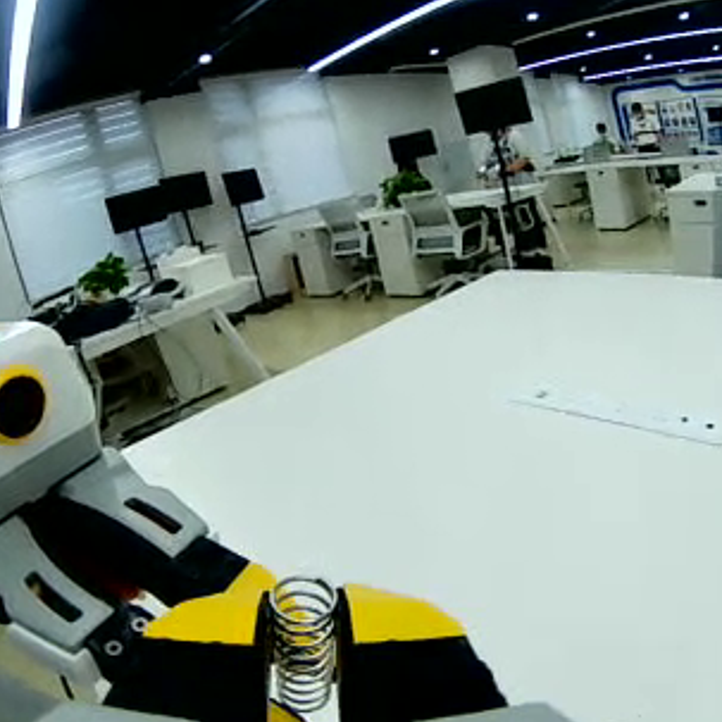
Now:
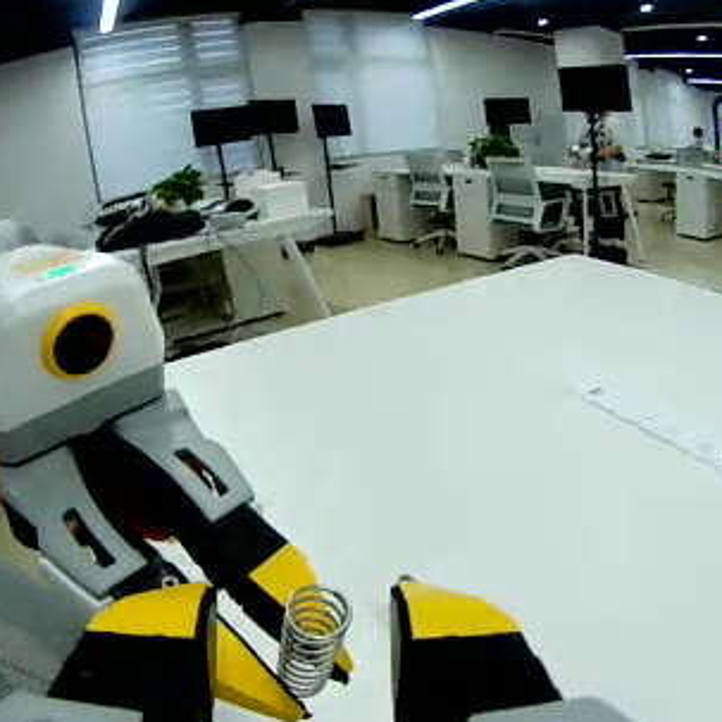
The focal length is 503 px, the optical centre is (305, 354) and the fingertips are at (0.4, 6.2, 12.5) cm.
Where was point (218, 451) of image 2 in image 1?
[165, 494]
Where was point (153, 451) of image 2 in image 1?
[103, 505]
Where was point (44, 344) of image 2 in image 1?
out of view
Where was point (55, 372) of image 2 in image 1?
out of view
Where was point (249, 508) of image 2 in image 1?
[206, 539]
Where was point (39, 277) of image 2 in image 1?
out of view
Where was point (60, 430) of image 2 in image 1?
[9, 498]
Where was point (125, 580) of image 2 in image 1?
[95, 630]
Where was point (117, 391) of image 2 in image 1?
[58, 453]
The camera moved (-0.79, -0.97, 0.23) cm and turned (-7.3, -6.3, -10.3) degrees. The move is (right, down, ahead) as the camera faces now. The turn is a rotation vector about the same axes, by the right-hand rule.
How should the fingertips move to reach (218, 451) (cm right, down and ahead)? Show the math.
Match in image 1: (165, 494)
Lens distortion: too large to triangulate
Depth ≈ 18.8 cm
Right of the camera ≈ -3.4 cm
Down from the camera ≈ 3.7 cm
From the fingertips = (right, down, depth) − fingertips = (-3.4, 3.7, 18.8) − (0.4, 6.2, 12.5) = (-3.8, -2.5, 6.3) cm
Between the fingers? no
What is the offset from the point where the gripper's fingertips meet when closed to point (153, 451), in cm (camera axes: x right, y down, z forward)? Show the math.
Match in image 1: (103, 505)
Lens distortion: too large to triangulate
Depth ≈ 18.1 cm
Right of the camera ≈ -5.7 cm
Down from the camera ≈ 3.7 cm
From the fingertips = (right, down, depth) − fingertips = (-5.7, 3.7, 18.1) − (0.4, 6.2, 12.5) = (-6.1, -2.5, 5.6) cm
Between the fingers? no
